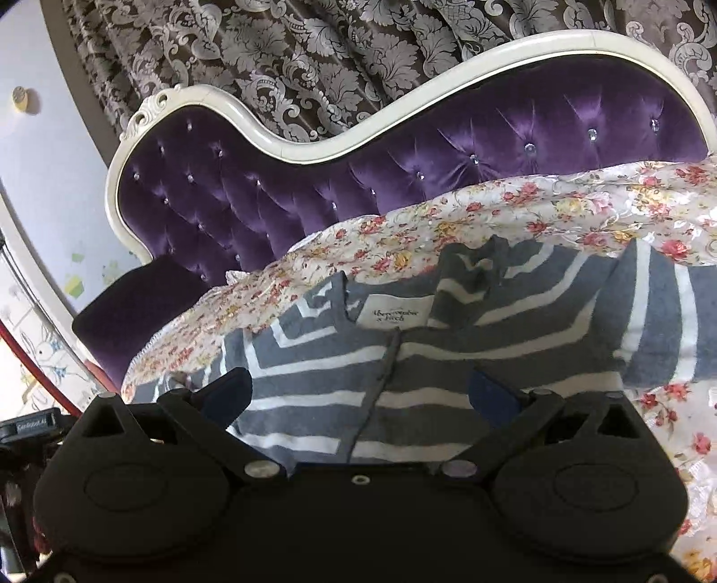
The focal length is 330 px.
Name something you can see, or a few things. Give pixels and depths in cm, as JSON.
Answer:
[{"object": "purple tufted sofa", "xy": [268, 179], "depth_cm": 65.0}, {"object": "sweater", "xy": [313, 372], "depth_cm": 26.8}]

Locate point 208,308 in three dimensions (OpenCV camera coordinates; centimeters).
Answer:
(-32.1, 3.1, 64.0)

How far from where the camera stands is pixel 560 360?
6.67 inches

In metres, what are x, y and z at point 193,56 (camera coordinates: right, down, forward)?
(-0.401, -0.562, 0.567)

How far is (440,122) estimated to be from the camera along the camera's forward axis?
0.430 metres

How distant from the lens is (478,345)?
0.217 m

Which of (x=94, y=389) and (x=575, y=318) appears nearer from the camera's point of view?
(x=575, y=318)

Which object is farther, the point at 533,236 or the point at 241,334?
the point at 241,334

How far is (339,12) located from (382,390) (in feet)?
1.787

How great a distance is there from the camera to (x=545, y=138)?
0.358 metres

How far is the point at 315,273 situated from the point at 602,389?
401mm

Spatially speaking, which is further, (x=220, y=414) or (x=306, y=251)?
(x=306, y=251)

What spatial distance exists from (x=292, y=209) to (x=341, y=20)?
0.382 m

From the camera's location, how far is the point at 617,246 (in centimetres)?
22.0

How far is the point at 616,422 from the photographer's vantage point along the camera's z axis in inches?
2.58

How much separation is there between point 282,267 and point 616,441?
59.0 centimetres

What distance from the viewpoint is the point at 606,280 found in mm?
189

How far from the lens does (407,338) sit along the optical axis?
239 millimetres
